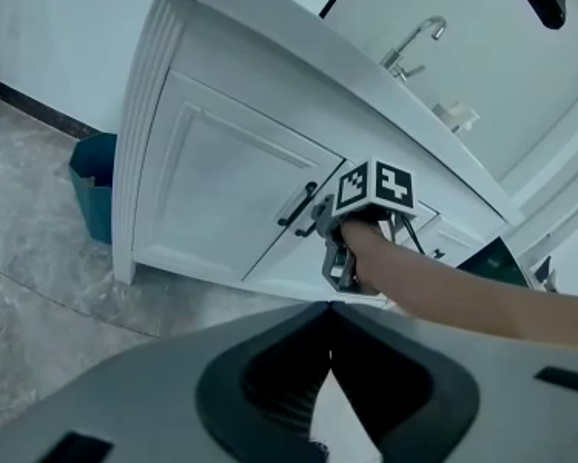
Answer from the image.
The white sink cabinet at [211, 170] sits 37.2 centimetres from the camera.
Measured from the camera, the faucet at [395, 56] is 53.0 centimetres away.
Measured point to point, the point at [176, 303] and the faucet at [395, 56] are 102.7 centimetres apart.
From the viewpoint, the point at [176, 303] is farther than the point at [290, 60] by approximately 48.3 centimetres.
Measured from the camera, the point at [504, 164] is 109.0 centimetres away.
